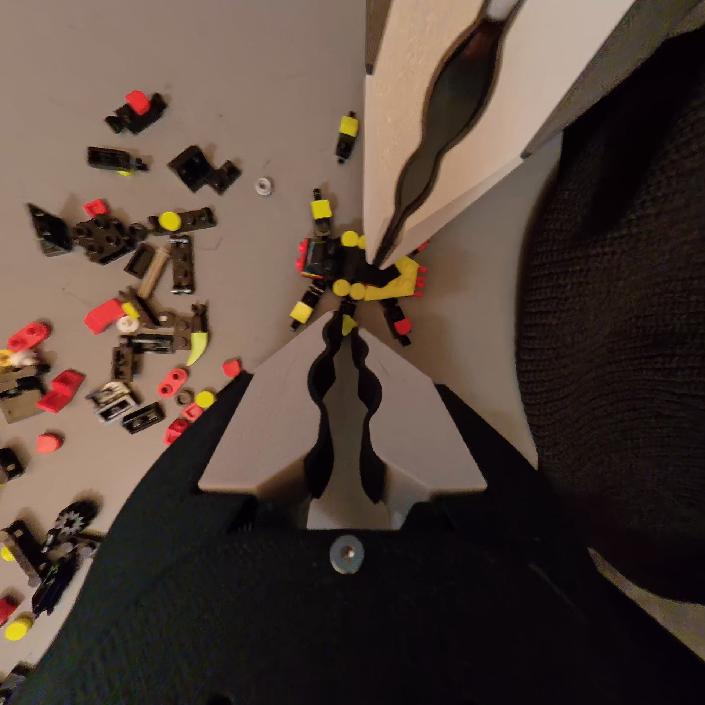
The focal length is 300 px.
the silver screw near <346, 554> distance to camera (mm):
52
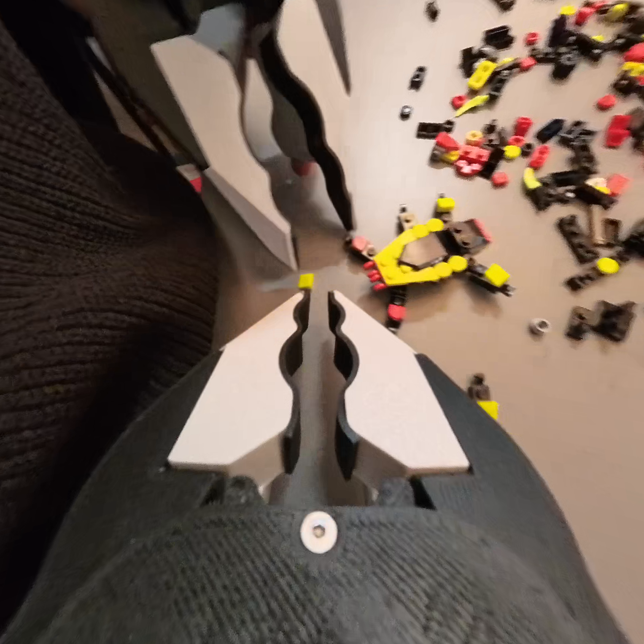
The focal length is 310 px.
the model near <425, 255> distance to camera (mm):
153
